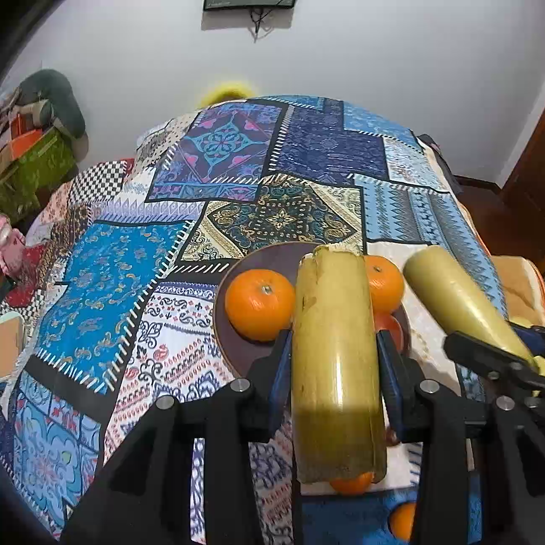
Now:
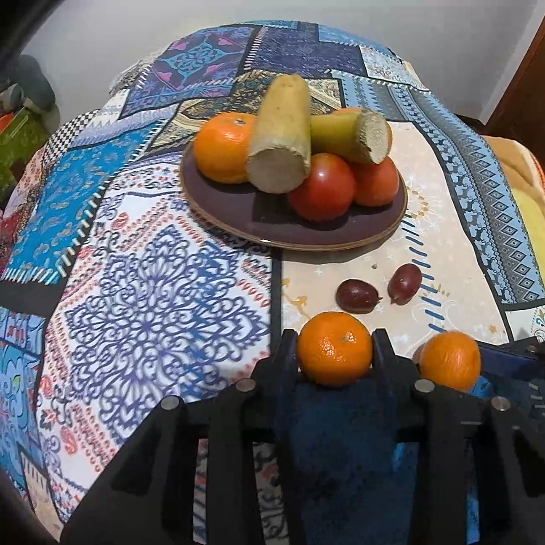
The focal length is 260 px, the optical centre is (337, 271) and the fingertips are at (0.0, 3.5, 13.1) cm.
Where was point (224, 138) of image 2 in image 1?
[256, 310]
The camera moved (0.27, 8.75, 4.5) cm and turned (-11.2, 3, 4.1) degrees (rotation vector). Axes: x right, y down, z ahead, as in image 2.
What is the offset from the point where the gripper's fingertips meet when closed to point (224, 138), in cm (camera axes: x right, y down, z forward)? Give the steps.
In image 1: (256, 310)
Lens distortion: too large to triangulate
Depth ≈ 14.8 cm
Right of the camera ≈ -7.6 cm
Down from the camera ≈ -9.0 cm
Offset = (right, down, depth) - fingertips = (-7.6, -9.0, 14.8) - (0.0, 3.5, 13.1) = (-7.6, -12.5, 1.7) cm
Between the fingers? no
